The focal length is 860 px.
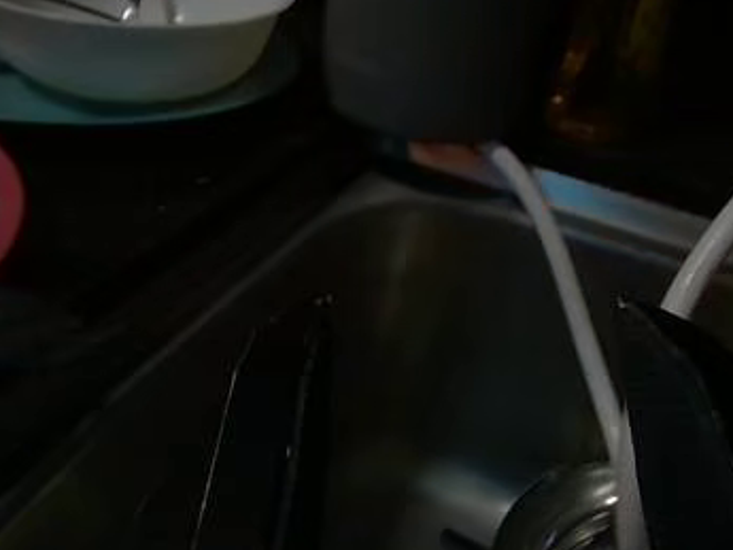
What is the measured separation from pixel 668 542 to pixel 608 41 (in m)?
0.383

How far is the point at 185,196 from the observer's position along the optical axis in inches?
13.88

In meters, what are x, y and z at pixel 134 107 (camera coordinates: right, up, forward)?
(-0.104, 0.076, 0.390)

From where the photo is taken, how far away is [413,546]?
0.506 m

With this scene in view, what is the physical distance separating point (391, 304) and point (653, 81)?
0.186m

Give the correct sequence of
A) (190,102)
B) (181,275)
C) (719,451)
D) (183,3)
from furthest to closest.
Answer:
(183,3), (190,102), (181,275), (719,451)

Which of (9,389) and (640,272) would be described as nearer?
(9,389)

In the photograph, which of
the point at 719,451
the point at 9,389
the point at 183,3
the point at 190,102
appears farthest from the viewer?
the point at 183,3

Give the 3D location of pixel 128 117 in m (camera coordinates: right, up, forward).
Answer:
(-0.103, 0.069, 0.374)

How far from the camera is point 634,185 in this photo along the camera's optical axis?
0.440 metres

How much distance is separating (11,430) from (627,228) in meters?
0.302

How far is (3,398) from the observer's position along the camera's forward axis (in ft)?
0.852

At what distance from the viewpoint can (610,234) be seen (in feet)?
1.430

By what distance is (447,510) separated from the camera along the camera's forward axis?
517mm

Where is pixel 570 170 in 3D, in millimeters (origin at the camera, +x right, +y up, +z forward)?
(108, 55, 449)

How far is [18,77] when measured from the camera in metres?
0.415

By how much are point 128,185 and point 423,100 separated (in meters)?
0.151

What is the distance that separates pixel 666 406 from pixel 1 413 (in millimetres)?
216

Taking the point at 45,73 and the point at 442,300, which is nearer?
the point at 45,73

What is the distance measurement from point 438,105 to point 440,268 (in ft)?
0.275

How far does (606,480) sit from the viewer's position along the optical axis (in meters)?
0.452

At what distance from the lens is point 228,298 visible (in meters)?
0.355

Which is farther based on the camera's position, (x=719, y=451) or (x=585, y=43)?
(x=585, y=43)
